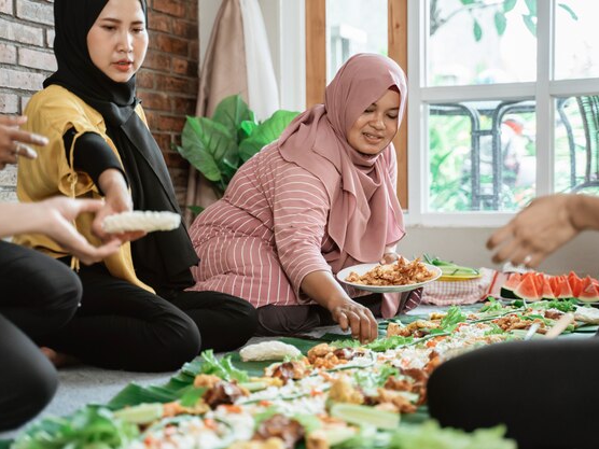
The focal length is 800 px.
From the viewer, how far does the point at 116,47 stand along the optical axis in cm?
219

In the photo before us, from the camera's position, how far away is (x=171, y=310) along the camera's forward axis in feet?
6.74

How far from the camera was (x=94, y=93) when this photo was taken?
2200mm

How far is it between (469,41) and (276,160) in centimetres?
201

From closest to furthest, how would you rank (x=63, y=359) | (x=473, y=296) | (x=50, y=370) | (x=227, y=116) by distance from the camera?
(x=50, y=370), (x=63, y=359), (x=473, y=296), (x=227, y=116)

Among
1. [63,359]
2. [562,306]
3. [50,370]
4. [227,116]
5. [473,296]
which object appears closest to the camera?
[50,370]

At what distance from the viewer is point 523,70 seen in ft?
13.8

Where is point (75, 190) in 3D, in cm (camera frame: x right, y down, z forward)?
(-56, -9, 203)

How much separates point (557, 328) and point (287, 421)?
0.74 m

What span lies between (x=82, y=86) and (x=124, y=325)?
0.67 m

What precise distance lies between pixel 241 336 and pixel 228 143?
6.06ft

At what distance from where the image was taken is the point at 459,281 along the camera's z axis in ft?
11.4

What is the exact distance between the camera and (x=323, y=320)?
2773mm

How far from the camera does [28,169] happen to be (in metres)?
2.09

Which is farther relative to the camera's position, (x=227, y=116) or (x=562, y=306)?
(x=227, y=116)

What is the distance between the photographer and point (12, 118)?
1705 millimetres

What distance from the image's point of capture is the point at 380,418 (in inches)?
53.0

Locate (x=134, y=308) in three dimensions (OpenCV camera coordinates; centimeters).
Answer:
(-42, 21, 205)

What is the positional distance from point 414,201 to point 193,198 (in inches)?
47.3

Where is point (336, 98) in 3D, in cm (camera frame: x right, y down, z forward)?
(13, -45, 286)

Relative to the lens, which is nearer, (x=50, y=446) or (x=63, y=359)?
(x=50, y=446)

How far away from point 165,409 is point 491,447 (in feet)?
1.98

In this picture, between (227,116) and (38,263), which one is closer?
(38,263)
